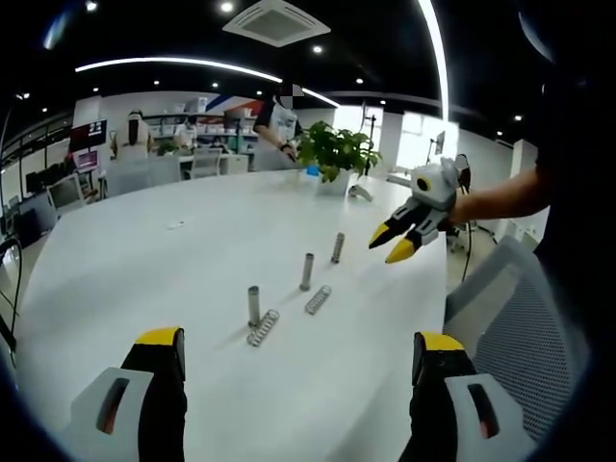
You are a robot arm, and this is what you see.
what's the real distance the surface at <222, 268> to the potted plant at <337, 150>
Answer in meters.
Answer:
0.712
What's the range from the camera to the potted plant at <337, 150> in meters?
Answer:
0.816
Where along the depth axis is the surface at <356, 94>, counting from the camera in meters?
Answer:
4.220
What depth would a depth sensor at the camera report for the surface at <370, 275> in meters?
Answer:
0.347
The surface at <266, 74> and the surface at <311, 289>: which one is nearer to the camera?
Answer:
surface at <311, 289>
